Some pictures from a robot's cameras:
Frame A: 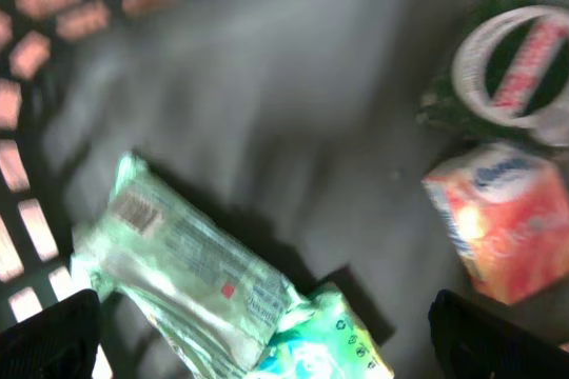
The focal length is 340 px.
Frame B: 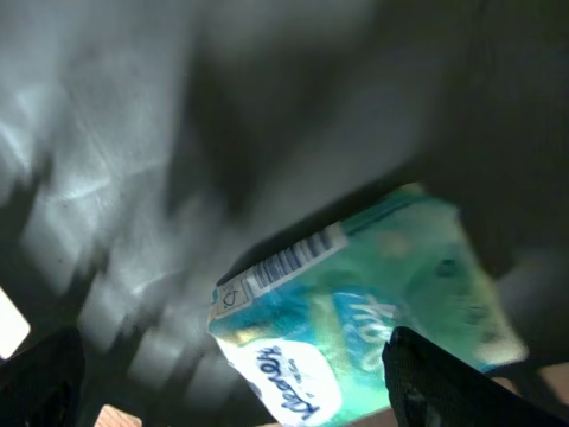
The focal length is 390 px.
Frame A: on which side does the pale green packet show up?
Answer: left
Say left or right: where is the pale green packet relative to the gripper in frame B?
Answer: right
